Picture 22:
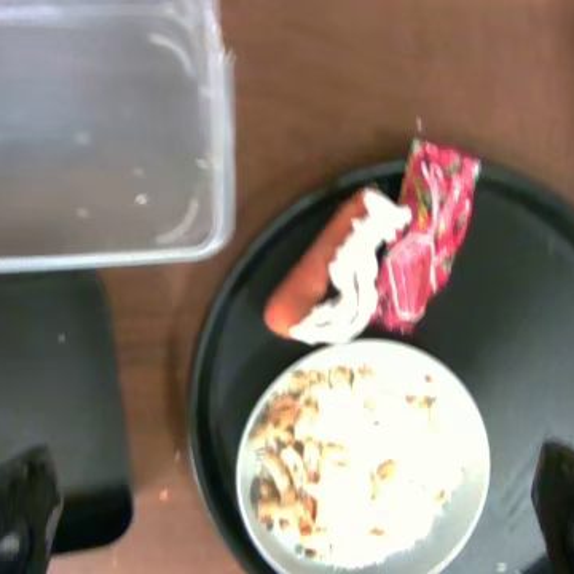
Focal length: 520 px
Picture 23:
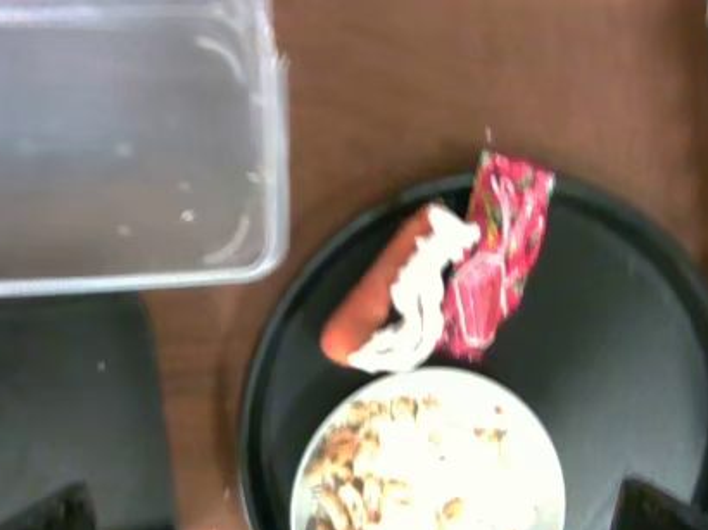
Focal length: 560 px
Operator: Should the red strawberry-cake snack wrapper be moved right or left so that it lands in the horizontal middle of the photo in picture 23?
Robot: left
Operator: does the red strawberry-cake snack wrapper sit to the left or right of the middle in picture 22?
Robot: right
